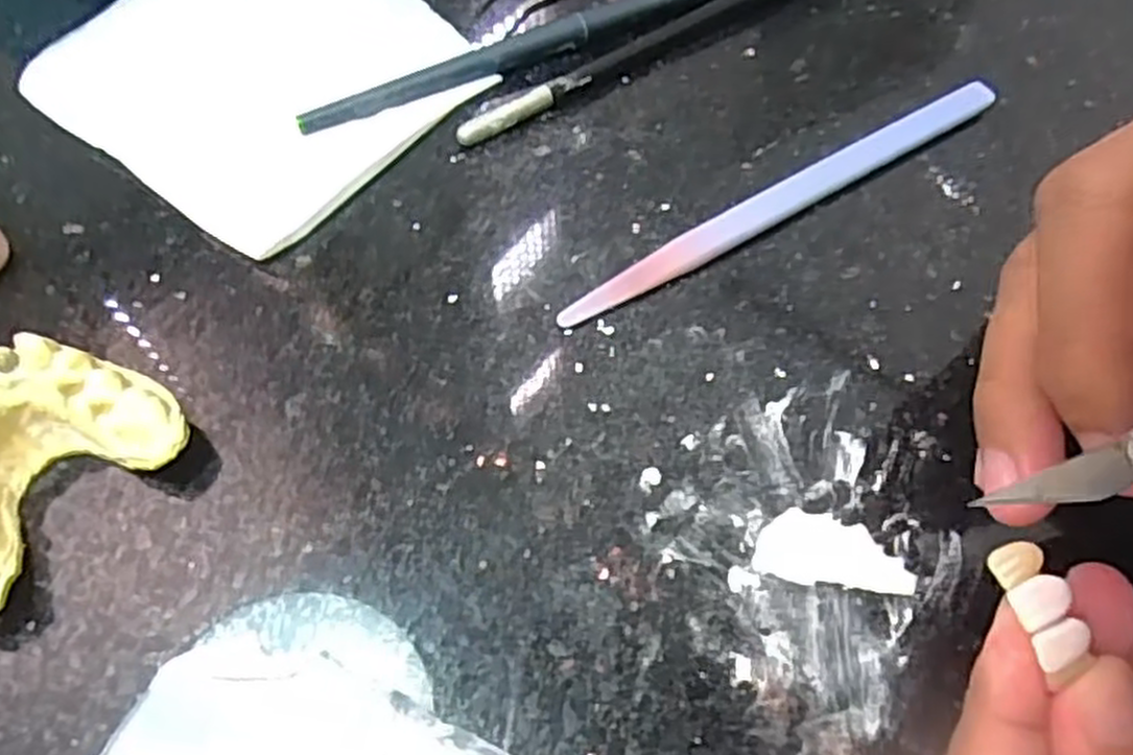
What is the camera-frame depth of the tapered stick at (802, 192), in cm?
21.4
